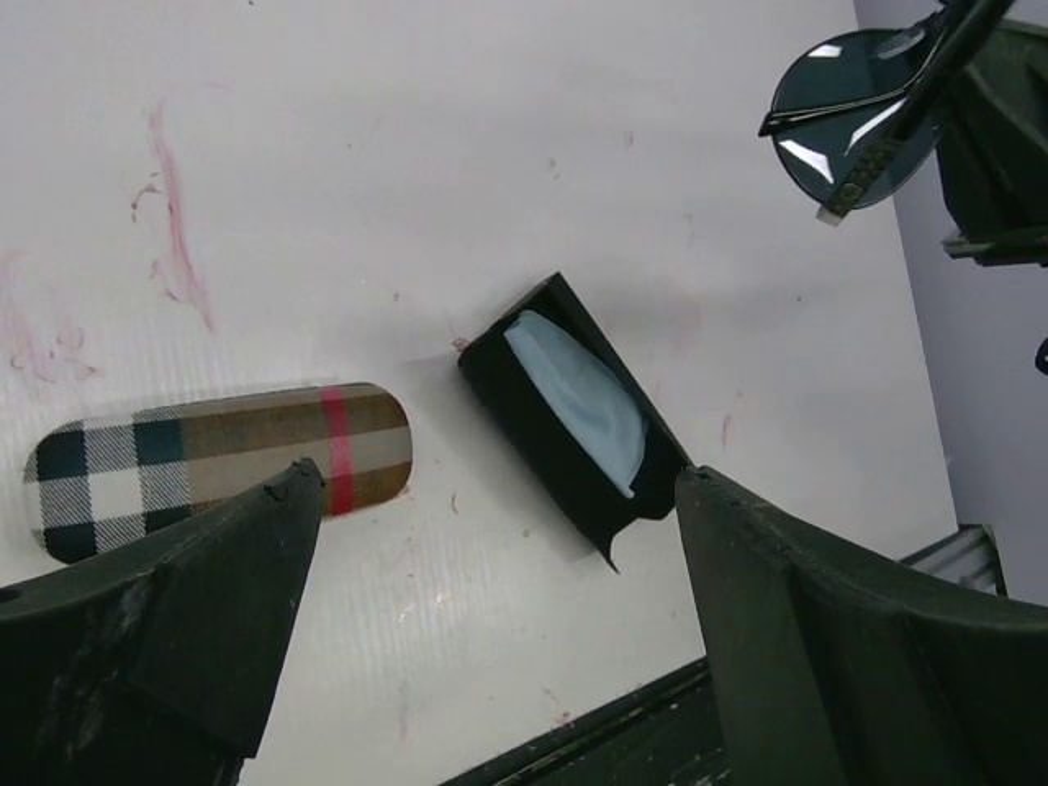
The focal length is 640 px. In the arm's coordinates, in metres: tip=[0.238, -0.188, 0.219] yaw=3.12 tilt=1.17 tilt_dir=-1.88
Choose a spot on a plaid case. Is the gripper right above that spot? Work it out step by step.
Plaid case: pixel (107, 478)
Going straight down, the gripper lands at: (288, 509)
Gap right in the image: about -0.077 m
Gap up in the image: about 0.009 m
Image right, in the arm's axes = (cos(yaw), sin(yaw)) = (cos(3.12), sin(3.12)) = (-1.000, 0.022)
Image up, in the arm's axes = (-sin(yaw), cos(yaw)) = (-0.022, -1.000)
Move = gap right * image right + gap up * image up = -0.077 * (-1.000, 0.022) + 0.009 * (-0.022, -1.000) = (0.077, -0.011) m
Target = tip + move = (0.238, -0.188) + (0.077, -0.011) = (0.315, -0.199) m
Distance to move = sqrt(0.077^2 + (-0.011)^2) = 0.078 m
Lined up (within 0.02 m)? 0.078 >= 0.02, so no
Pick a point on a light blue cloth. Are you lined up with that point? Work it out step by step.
Light blue cloth: pixel (580, 388)
Going straight down, the gripper lands at: (288, 509)
Gap right in the image: about 0.173 m
Gap up in the image: about 0.080 m
Image right, in the arm's axes = (cos(yaw), sin(yaw)) = (cos(3.12), sin(3.12)) = (-1.000, 0.022)
Image up, in the arm's axes = (-sin(yaw), cos(yaw)) = (-0.022, -1.000)
Move = gap right * image right + gap up * image up = 0.173 * (-1.000, 0.022) + 0.080 * (-0.022, -1.000) = (-0.175, -0.076) m
Target = tip + move = (0.238, -0.188) + (-0.175, -0.076) = (0.063, -0.264) m
Distance to move = sqrt((-0.175)^2 + (-0.076)^2) = 0.191 m
Lined up (within 0.02 m)? 0.191 >= 0.02, so no
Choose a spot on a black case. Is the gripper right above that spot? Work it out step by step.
Black case: pixel (587, 498)
Going straight down, the gripper lands at: (288, 509)
Gap right in the image: about 0.177 m
Gap up in the image: about 0.010 m
Image right, in the arm's axes = (cos(yaw), sin(yaw)) = (cos(3.12), sin(3.12)) = (-1.000, 0.022)
Image up, in the arm's axes = (-sin(yaw), cos(yaw)) = (-0.022, -1.000)
Move = gap right * image right + gap up * image up = 0.177 * (-1.000, 0.022) + 0.010 * (-0.022, -1.000) = (-0.177, -0.006) m
Target = tip + move = (0.238, -0.188) + (-0.177, -0.006) = (0.061, -0.194) m
Distance to move = sqrt((-0.177)^2 + (-0.006)^2) = 0.177 m
Lined up (within 0.02 m)? 0.177 >= 0.02, so no
